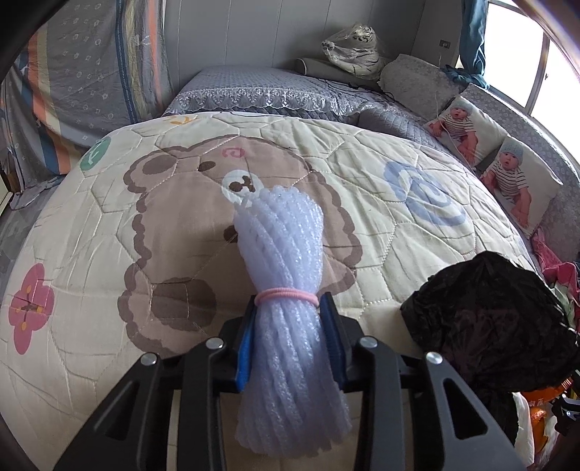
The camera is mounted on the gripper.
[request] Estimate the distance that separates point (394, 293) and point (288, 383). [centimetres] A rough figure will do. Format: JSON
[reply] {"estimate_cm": 10}
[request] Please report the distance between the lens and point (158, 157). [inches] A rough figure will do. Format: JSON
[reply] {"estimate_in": 8}
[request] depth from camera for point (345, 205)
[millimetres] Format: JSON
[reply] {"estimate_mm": 188}
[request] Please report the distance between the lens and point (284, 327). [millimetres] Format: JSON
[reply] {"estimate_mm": 88}
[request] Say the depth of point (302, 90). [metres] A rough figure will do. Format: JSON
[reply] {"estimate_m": 0.91}
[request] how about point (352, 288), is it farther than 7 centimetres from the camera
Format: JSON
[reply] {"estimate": true}
